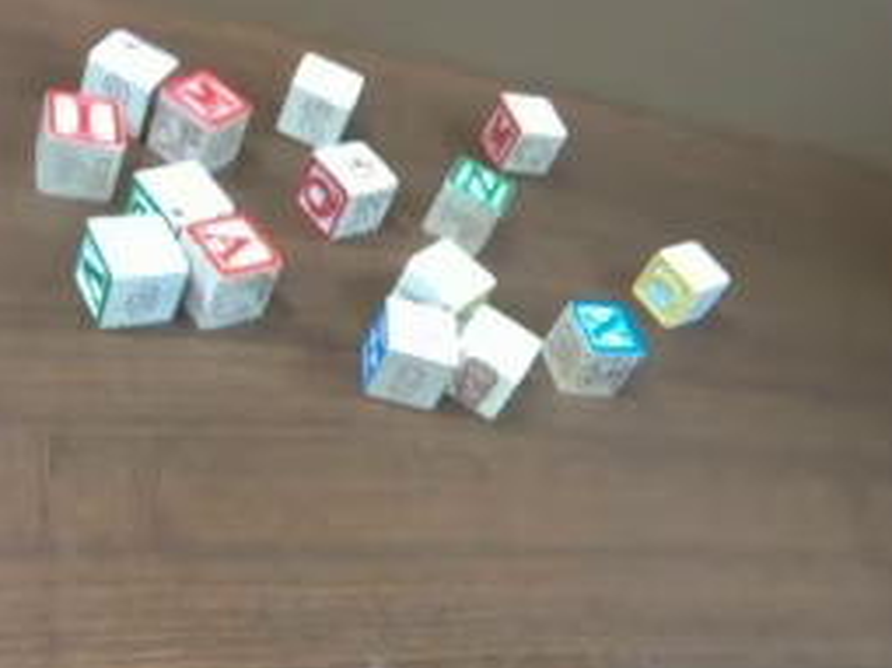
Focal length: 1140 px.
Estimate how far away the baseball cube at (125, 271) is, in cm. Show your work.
Real size ≈ 4.0 cm
Opposite edges: (78, 271), (187, 271)
Apparent size = 187 - 78 = 109 px
Distance from the camera = focal length × real size / apparent size = 1140 × 4.0 / 109 = 41.8 cm
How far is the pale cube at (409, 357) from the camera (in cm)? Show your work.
Real size ≈ 3.9 cm
Opposite edges: (399, 400), (423, 305)
Apparent size = √((423 - 399)² + (400 - 305)²) = 98 px
Distance from the camera = focal length × real size / apparent size = 1140 × 3.9 / 98 = 45.4 cm
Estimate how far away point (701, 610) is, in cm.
46.1
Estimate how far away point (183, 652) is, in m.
0.356
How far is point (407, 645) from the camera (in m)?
0.392
